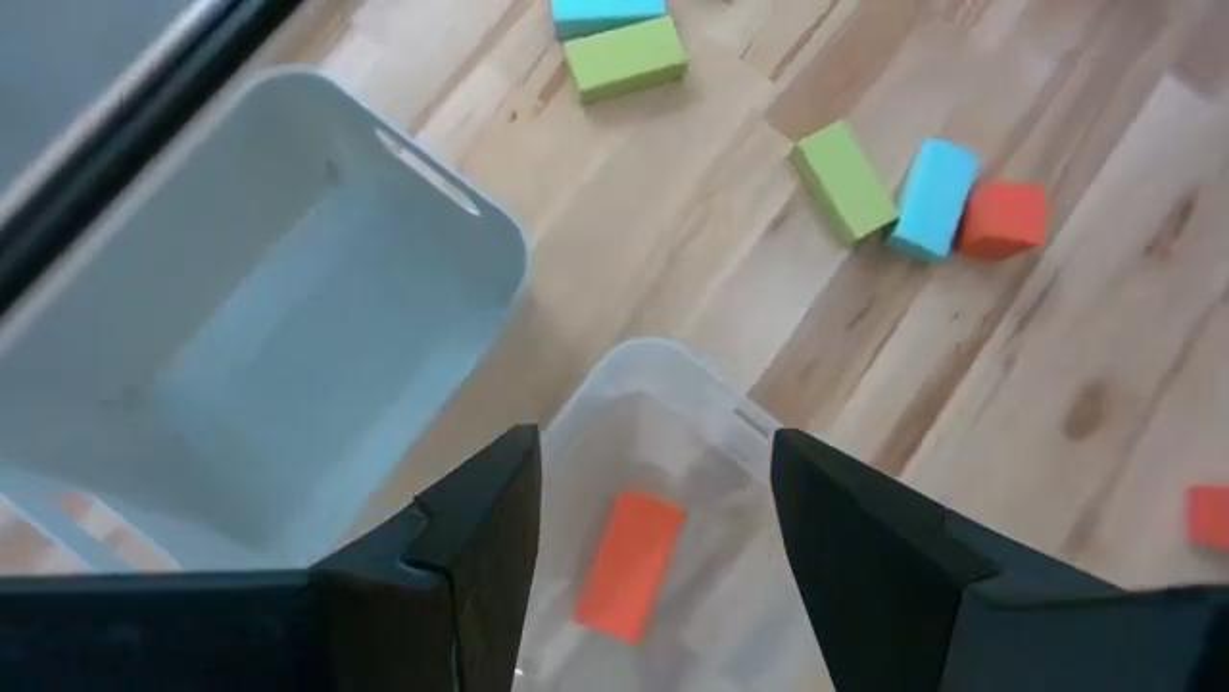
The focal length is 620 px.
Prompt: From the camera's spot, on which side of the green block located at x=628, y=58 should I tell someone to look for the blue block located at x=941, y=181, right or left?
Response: Right.

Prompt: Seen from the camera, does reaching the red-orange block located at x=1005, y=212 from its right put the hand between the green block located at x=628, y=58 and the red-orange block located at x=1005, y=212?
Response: No.

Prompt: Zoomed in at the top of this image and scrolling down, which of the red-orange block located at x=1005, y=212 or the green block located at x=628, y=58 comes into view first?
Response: The green block.

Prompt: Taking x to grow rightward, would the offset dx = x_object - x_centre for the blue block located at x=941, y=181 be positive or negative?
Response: Positive.

